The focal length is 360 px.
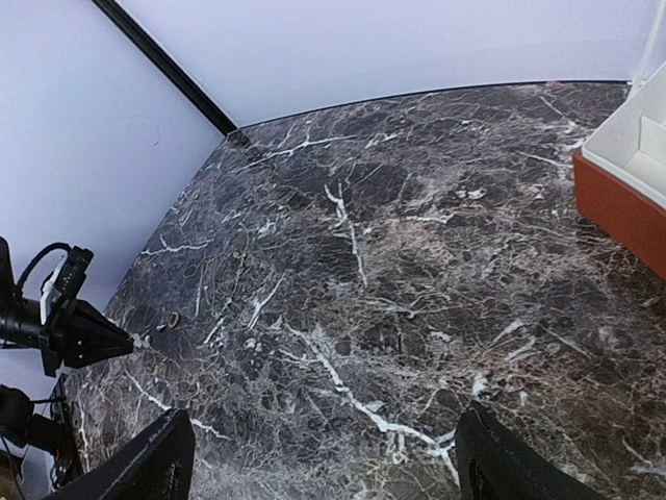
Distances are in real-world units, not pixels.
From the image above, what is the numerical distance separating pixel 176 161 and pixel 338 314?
653 millimetres

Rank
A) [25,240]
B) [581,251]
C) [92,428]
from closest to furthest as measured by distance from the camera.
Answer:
[581,251]
[92,428]
[25,240]

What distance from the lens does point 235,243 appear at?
475mm

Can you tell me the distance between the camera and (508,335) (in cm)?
20.9

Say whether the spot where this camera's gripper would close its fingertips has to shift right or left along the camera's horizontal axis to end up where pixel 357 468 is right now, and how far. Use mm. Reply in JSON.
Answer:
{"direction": "right", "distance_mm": 23}

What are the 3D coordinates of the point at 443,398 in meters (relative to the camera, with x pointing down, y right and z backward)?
(0.096, 0.079, -0.210)

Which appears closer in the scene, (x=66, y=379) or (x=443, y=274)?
(x=443, y=274)

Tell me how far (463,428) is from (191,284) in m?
0.453

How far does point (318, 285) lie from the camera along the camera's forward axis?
0.336m

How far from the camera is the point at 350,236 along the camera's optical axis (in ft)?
1.155

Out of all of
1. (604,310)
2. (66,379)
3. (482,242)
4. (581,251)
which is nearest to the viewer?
(604,310)

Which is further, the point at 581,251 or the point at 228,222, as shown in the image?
the point at 228,222

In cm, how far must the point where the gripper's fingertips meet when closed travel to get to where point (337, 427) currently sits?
16.6

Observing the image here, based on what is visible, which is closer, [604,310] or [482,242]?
[604,310]

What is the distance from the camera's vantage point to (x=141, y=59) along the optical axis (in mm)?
671

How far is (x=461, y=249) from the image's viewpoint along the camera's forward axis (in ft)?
0.881

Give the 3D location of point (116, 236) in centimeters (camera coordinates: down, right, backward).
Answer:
(-3.1, -45.8, -69.9)

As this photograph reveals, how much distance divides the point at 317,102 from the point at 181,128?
369 millimetres

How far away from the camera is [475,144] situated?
32.5 centimetres

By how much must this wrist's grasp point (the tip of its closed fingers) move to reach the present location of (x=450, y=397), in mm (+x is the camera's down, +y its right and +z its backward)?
(43, 82, -115)

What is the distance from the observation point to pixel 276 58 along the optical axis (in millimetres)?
557

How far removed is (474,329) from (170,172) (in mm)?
754

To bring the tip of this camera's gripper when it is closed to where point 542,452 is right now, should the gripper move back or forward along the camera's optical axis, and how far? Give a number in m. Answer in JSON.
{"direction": "forward", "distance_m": 0.061}

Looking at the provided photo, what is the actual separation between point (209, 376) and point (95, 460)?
0.898ft

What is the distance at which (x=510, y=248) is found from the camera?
243 mm

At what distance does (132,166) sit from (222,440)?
647 mm

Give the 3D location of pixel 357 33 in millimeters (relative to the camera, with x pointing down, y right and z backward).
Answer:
(-301, 48, -432)
